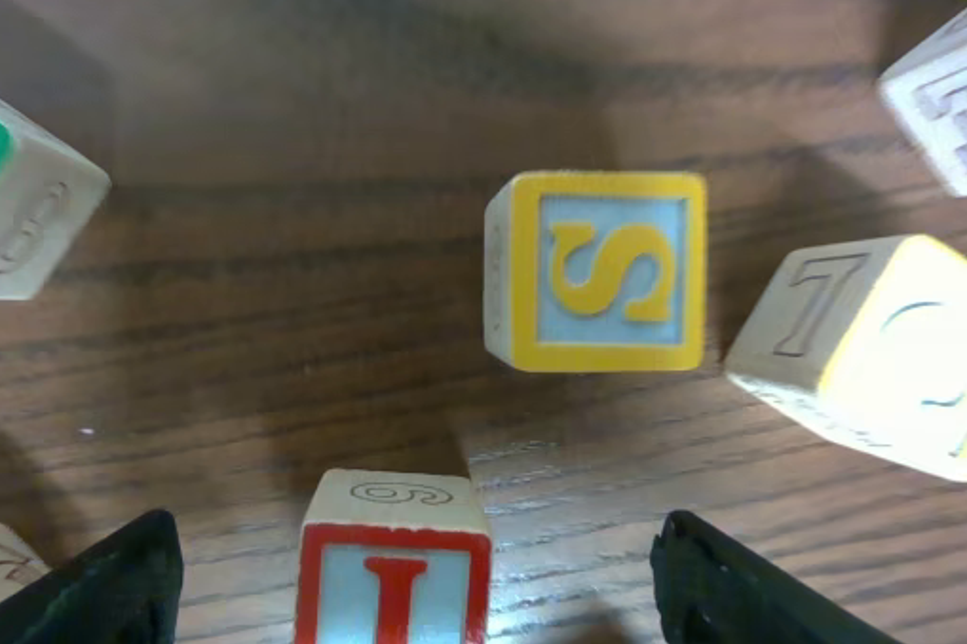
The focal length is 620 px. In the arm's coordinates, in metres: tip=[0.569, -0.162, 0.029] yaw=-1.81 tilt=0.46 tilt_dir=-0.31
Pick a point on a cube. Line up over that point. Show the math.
Cube: at (595, 234)
Going straight down, the gripper lands at: (406, 547)
Error right in the picture ≈ 0.028 m
Error up in the picture ≈ 0.048 m
Picture right, in the arm's axes = (cos(yaw), sin(yaw)) = (cos(-1.81), sin(-1.81)) = (-0.237, -0.972)
Picture up, in the arm's axes = (-sin(yaw), cos(yaw)) = (0.972, -0.237)
Move = error right · picture right + error up · picture up = 0.028 · (-0.237, -0.972) + 0.048 · (0.972, -0.237) = (0.040, -0.039) m
New position = tip + move = (0.569, -0.162) + (0.040, -0.039) = (0.609, -0.201) m
Length of the move = √(0.040² + (-0.039)²) = 0.056 m
Already lined up (within 0.02 m)? 0.056 ≥ 0.02, so no
